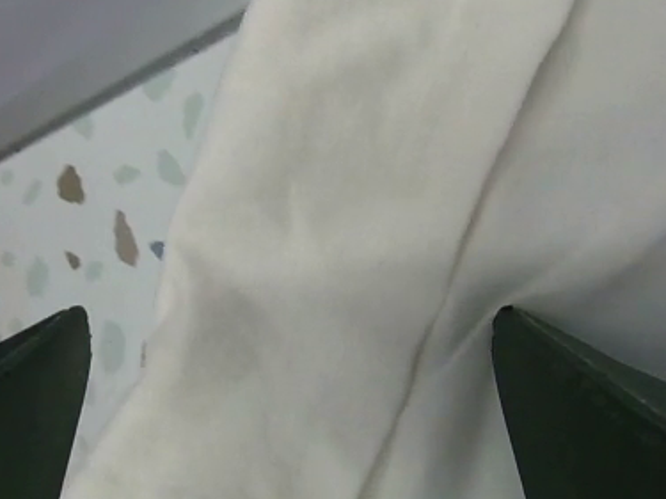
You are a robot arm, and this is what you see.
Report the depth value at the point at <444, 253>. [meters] About 0.151m
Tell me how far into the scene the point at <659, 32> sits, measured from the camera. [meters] About 0.131m
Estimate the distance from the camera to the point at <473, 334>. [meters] About 0.154m
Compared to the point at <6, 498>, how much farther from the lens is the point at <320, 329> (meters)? About 0.056m
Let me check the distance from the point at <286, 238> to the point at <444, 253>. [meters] About 0.035m
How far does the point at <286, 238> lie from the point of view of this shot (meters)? About 0.158m
